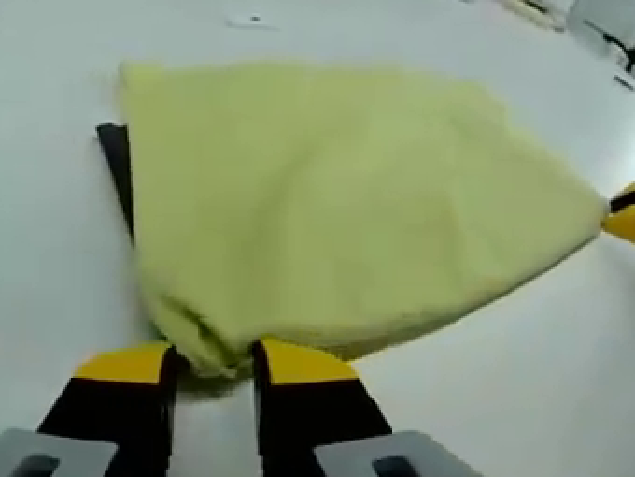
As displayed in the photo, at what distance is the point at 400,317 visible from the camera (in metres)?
0.17

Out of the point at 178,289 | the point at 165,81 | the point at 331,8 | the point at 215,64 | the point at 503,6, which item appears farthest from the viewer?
the point at 503,6

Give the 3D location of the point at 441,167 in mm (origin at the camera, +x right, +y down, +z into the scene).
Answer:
(85, -44, 255)

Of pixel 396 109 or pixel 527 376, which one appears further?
pixel 396 109

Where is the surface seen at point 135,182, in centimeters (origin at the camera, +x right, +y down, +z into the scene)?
(-8.5, -2.5, 17.1)

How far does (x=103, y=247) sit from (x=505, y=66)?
1.890ft

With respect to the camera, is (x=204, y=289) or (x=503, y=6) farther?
(x=503, y=6)

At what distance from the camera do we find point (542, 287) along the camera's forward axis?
0.22 meters

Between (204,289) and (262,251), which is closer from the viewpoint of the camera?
(204,289)

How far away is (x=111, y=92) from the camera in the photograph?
226mm

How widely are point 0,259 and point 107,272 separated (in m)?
0.05

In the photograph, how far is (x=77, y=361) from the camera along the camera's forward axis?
0.12 meters

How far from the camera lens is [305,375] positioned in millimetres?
98

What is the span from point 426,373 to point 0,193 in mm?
218

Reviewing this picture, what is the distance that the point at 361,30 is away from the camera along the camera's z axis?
1.392ft

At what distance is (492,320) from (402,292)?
0.06 meters

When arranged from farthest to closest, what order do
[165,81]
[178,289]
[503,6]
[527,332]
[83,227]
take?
1. [503,6]
2. [165,81]
3. [527,332]
4. [83,227]
5. [178,289]

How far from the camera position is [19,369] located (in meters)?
0.11

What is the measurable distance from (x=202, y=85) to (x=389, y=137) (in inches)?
5.25

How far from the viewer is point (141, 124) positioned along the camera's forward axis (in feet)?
0.66

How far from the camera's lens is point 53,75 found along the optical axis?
0.730ft

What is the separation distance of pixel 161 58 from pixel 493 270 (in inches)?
10.94

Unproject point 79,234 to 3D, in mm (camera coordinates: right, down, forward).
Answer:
(-104, 1, 154)
